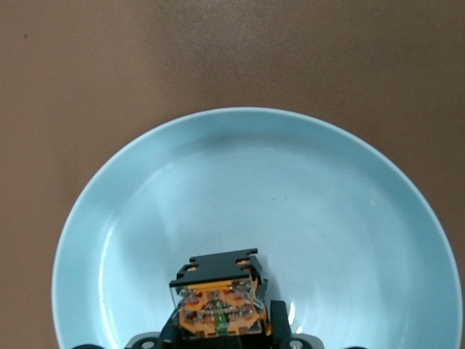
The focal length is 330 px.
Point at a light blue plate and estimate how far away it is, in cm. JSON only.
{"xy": [356, 255], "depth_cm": 15.3}
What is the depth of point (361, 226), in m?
0.15
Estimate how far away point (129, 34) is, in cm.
15.7
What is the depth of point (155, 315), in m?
0.17
